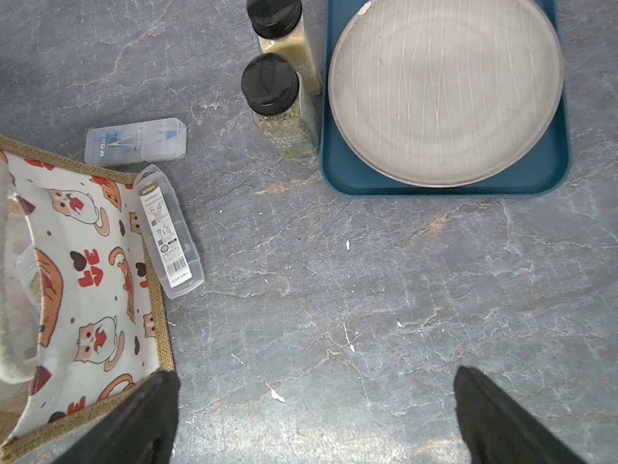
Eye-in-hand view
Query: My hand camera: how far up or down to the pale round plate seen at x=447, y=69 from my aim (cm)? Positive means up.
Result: +7.2
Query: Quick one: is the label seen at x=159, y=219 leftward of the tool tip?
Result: Yes
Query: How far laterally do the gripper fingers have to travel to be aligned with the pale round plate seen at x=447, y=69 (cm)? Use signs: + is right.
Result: +12.4
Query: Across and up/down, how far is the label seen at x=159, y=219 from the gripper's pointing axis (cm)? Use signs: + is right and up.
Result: [-17.5, -6.6]
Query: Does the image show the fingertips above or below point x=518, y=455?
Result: Above
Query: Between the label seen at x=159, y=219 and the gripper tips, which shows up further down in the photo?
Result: The gripper tips
